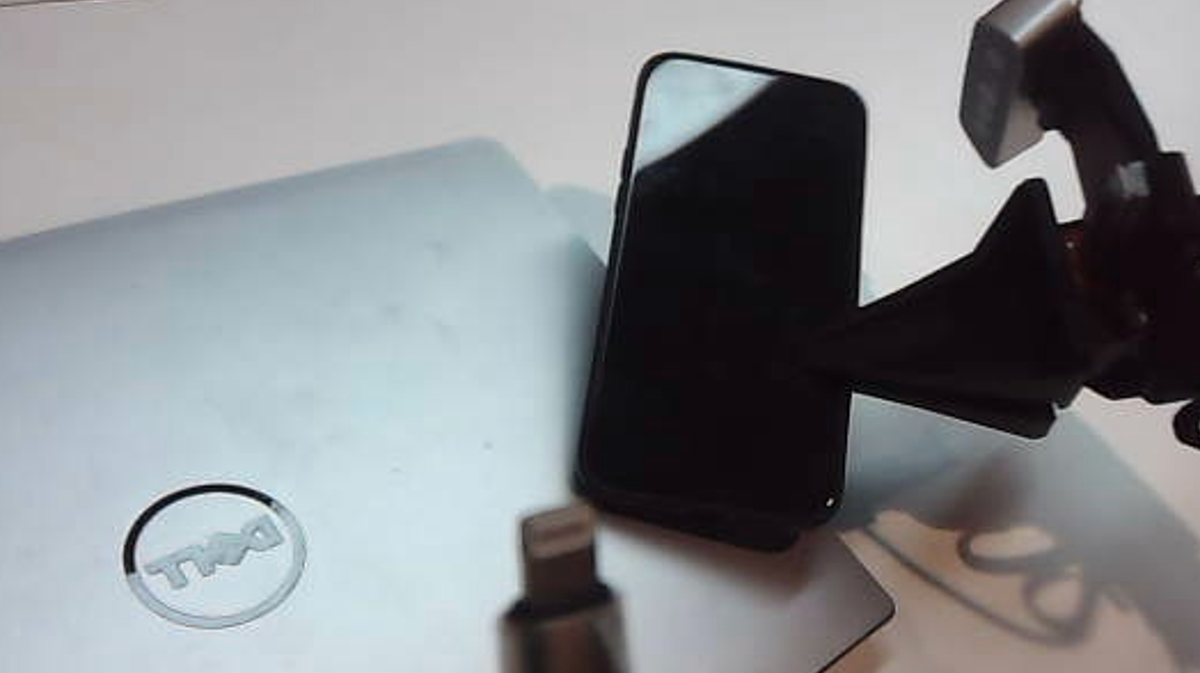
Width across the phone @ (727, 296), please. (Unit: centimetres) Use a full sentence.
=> The width across the phone @ (727, 296) works out to 7.7 centimetres.
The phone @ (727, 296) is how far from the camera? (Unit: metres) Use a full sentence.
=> The phone @ (727, 296) lies at roughly 0.330 metres from the camera.
